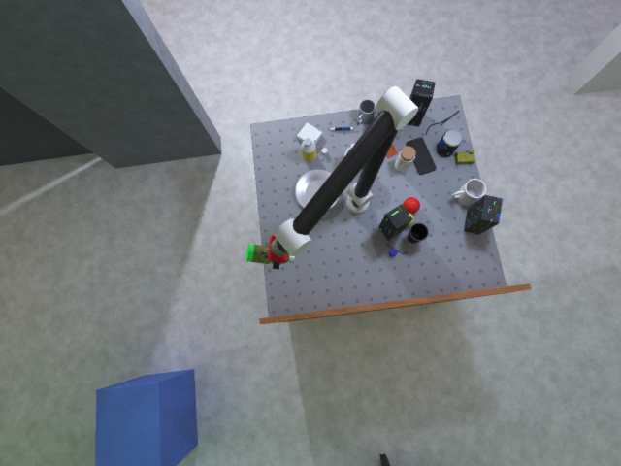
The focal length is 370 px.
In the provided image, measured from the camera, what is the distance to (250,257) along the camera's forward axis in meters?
1.178

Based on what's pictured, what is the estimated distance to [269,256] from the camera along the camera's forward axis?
3.553 ft

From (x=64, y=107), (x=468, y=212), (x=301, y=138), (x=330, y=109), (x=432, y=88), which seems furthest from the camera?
(x=330, y=109)

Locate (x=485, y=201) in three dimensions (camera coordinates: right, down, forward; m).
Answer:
(0.620, -0.112, 1.307)

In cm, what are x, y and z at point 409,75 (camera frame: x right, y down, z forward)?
(67.5, -107.1, 250.6)

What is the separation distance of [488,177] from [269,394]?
186.6 centimetres

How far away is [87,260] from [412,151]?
2067mm

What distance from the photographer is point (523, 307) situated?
2.133 meters

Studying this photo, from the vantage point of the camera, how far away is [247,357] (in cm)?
214.4

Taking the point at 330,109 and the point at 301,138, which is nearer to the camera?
the point at 301,138

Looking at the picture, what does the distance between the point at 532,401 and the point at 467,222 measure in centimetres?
127.2

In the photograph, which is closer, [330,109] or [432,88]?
[432,88]

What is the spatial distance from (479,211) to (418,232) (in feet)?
0.768

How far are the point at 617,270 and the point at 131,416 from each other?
271.3 centimetres

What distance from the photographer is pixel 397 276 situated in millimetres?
1438

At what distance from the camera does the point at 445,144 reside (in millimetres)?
1442

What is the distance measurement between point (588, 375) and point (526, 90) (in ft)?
5.817

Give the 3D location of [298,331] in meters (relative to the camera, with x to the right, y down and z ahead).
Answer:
(-0.071, 0.577, 2.163)

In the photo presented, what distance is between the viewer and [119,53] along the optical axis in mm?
1490

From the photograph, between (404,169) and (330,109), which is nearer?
(404,169)

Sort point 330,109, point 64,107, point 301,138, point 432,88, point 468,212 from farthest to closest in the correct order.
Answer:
point 330,109
point 64,107
point 301,138
point 468,212
point 432,88

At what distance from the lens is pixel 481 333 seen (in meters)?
2.112

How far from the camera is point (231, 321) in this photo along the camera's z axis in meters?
2.194
